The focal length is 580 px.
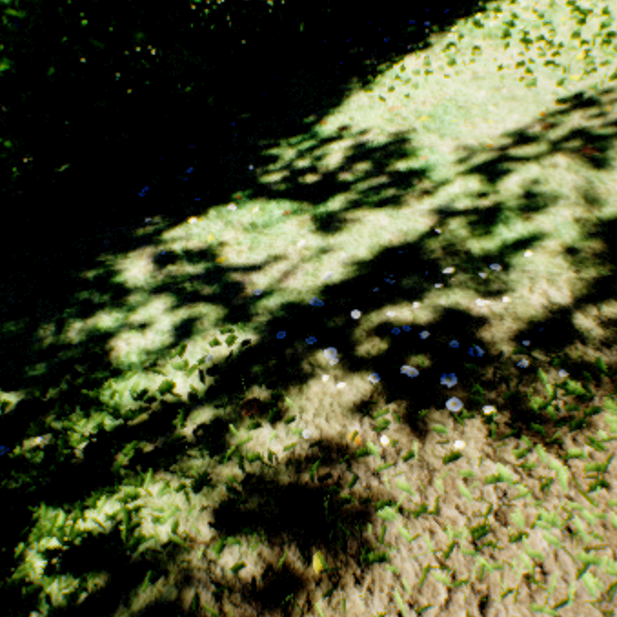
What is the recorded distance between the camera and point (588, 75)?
578 cm

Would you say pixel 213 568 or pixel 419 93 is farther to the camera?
pixel 419 93

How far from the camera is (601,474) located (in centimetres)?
293

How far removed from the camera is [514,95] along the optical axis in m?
5.80

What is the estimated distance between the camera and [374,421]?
11.3 feet

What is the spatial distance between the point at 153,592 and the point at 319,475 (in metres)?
1.04

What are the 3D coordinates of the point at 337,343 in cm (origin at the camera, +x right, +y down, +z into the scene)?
(20, 24, 393)

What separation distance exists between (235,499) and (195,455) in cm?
42

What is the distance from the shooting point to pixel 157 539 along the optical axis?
318 cm

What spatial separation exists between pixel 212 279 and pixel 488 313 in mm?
2165

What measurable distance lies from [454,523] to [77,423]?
2.46 m

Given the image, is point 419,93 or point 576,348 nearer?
point 576,348

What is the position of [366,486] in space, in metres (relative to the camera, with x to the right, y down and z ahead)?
(0.32, 0.98, 3.15)

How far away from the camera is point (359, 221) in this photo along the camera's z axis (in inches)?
191

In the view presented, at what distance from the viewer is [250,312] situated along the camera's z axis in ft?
14.2

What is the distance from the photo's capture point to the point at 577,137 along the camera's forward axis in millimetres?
5083

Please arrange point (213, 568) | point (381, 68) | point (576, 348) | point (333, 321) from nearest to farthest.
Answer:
point (213, 568)
point (576, 348)
point (333, 321)
point (381, 68)

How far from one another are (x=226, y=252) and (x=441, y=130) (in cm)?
242

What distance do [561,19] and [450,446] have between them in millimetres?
5855

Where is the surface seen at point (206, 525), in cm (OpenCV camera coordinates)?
(-56, 120, 318)

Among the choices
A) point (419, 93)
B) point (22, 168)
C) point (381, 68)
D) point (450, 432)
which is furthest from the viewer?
point (381, 68)

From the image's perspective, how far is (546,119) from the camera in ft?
17.7

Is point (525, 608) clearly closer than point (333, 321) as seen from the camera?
Yes
